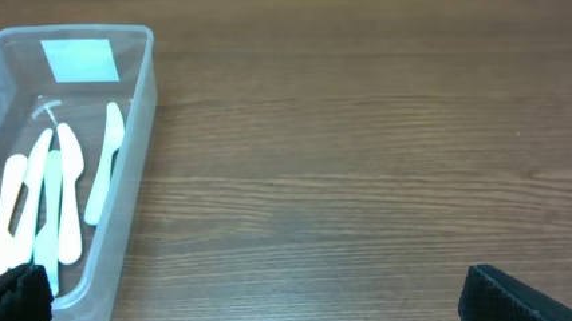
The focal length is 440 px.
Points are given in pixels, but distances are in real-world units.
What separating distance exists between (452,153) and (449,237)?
0.355 ft

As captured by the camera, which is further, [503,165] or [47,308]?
[503,165]

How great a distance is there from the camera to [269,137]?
505mm

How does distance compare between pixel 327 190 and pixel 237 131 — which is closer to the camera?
pixel 327 190

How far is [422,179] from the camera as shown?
47.7 cm

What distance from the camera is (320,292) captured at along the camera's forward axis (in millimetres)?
397

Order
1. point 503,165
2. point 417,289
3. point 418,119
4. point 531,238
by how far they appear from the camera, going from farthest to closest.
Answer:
1. point 418,119
2. point 503,165
3. point 531,238
4. point 417,289

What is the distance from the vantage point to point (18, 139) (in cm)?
48.8

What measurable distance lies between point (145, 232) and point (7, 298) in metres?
0.360

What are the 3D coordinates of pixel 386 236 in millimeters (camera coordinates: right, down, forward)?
(95, 72, 434)

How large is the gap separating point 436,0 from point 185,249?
1.804 ft

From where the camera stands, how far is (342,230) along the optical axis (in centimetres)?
43.6

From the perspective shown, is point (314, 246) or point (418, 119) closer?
point (314, 246)

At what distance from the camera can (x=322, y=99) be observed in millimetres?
546

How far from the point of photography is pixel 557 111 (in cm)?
54.6

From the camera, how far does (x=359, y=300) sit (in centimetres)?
39.5

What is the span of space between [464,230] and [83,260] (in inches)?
14.37

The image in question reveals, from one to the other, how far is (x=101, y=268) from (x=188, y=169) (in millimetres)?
161

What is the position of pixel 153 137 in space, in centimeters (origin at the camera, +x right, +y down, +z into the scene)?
(-15.6, -2.8, 49.9)

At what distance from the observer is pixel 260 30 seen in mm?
633

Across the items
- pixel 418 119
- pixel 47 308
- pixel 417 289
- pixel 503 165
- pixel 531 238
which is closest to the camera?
pixel 47 308

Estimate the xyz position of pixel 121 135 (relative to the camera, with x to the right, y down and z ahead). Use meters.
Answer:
(-0.192, -0.029, 0.491)

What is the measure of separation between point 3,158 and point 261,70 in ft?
1.089
